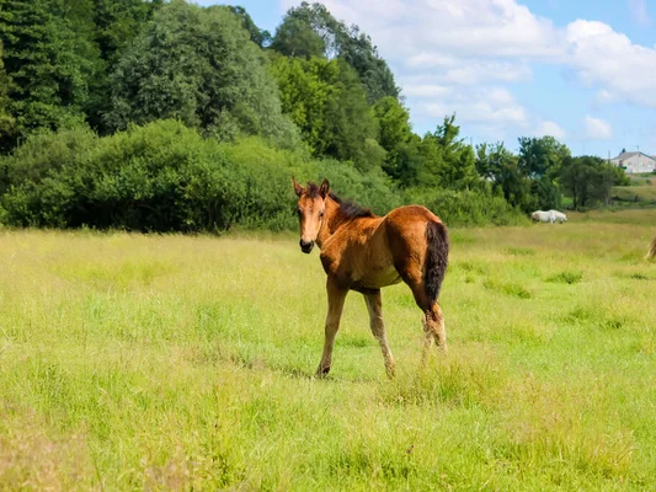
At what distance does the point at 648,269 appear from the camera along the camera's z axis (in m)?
20.8

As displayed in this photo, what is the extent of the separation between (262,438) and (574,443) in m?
2.29

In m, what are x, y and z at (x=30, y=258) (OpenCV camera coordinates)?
(-7.00, 0.30, 17.64)

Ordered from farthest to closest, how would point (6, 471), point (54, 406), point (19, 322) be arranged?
point (19, 322), point (54, 406), point (6, 471)

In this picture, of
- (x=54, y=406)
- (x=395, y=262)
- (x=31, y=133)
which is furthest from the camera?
(x=31, y=133)

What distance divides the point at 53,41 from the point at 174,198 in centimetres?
2376

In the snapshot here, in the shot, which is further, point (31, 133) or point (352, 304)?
point (31, 133)

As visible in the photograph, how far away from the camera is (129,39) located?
2422 inches

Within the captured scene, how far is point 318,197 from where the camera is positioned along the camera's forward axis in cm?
960

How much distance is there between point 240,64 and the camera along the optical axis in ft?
159

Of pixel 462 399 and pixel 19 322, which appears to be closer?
pixel 462 399

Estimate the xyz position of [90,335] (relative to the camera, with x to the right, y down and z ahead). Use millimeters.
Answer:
(-3167, 1190, 10004)

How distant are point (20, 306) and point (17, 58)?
151ft

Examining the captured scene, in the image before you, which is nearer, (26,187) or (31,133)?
(26,187)

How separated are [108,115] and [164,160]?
14.1 m

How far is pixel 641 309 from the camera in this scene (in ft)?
41.7

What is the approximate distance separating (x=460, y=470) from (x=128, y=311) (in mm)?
7648

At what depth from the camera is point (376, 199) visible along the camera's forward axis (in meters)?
48.5

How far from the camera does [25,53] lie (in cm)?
5120

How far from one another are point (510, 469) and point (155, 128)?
3495cm

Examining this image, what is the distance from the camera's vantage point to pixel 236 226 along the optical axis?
3448 cm

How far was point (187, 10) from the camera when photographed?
47520 millimetres

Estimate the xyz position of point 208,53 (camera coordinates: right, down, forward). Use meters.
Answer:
(-7.52, -12.14, 47.15)
